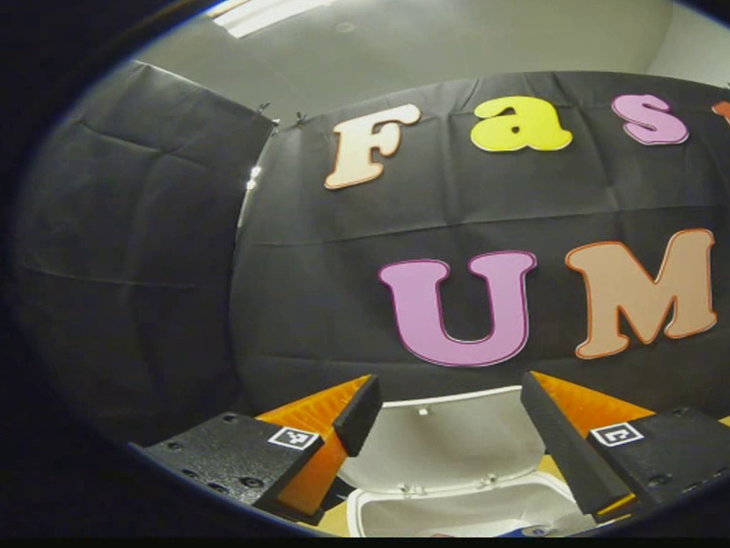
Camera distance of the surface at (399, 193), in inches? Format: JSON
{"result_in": 24.4}
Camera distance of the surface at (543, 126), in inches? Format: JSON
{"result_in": 18.7}
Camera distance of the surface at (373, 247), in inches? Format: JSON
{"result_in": 25.2}
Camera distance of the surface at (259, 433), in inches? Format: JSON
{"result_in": 3.2}
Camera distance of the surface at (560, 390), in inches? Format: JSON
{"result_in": 3.8}
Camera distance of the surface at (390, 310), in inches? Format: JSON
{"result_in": 23.9}
